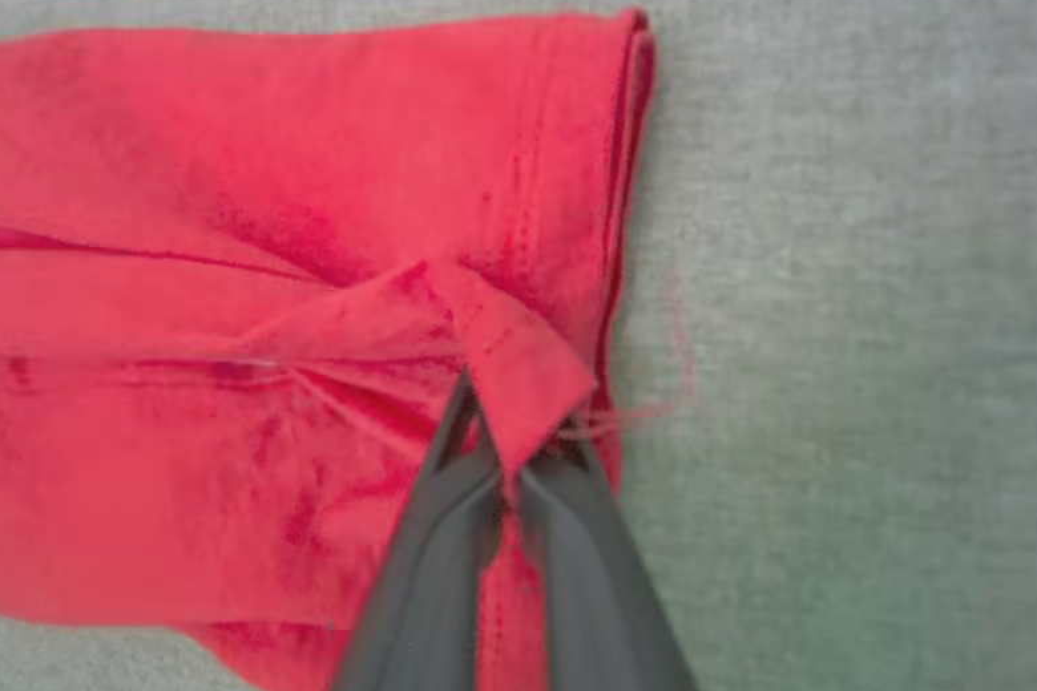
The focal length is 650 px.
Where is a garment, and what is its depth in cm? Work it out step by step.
Pixel: (193, 234)
Opposite edges: (145, 623), (152, 30)
Apparent size = √((152 − 145)² + (623 − 30)²) = 593 px
Physical size ≈ 12.8 cm
Distance = focal length × physical size ÷ apparent size = 650 × 12.8 ÷ 593 = 14.0 cm
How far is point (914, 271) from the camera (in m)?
0.099
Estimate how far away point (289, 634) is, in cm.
12.9
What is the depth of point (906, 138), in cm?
10.0
